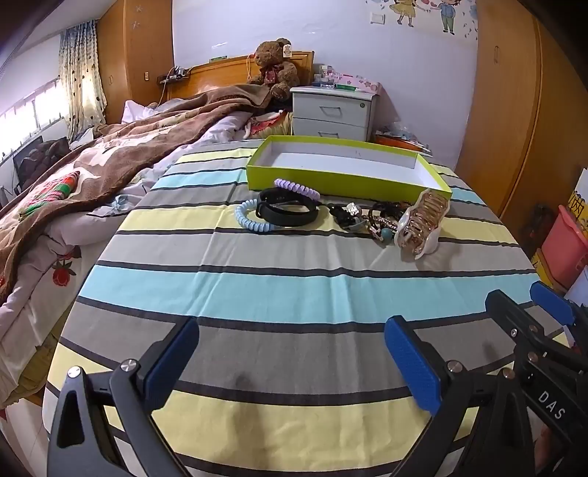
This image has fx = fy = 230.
depth to the striped sheet seen at 294,290: 7 inches
lens-to-green box seen at 346,179 distance: 10 inches
pixel 425,354 range from camera: 3 inches
est. distance the striped sheet seen at 294,290 to pixel 127,193: 20 inches
